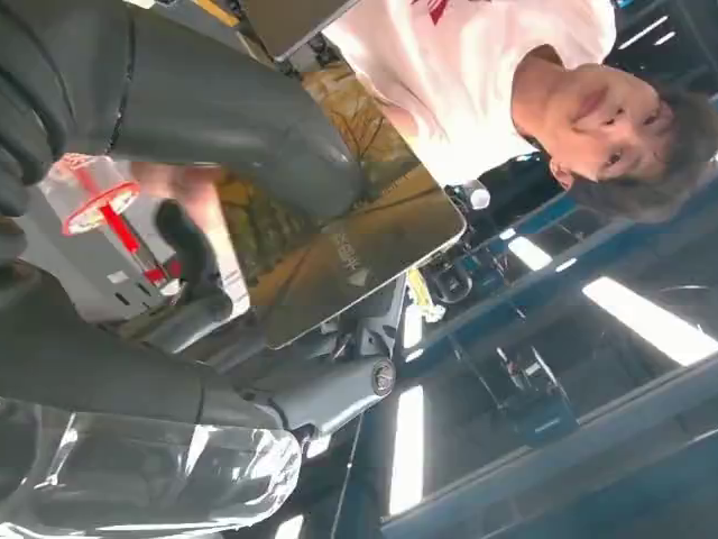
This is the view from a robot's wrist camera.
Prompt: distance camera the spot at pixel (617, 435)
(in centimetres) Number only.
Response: 219.1

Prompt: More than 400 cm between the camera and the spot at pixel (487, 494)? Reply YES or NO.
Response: NO.

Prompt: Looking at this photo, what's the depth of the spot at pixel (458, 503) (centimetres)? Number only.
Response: 239.2

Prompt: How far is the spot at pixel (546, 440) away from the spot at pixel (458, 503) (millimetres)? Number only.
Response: 552

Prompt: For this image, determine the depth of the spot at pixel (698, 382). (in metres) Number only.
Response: 2.089

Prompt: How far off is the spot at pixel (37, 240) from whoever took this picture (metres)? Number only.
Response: 1.251

